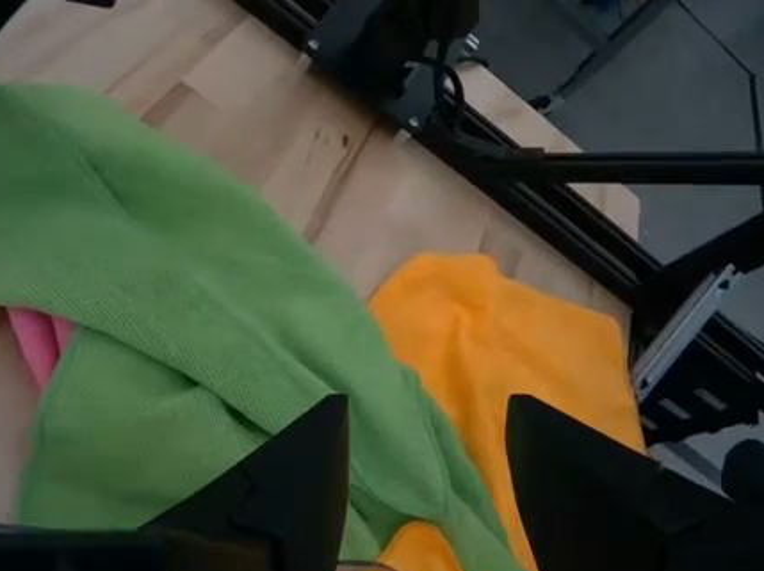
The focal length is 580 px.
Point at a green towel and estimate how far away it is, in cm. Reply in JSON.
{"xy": [0, 194], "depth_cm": 31.6}
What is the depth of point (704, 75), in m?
3.53
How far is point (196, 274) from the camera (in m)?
0.34
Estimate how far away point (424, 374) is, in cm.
42.4
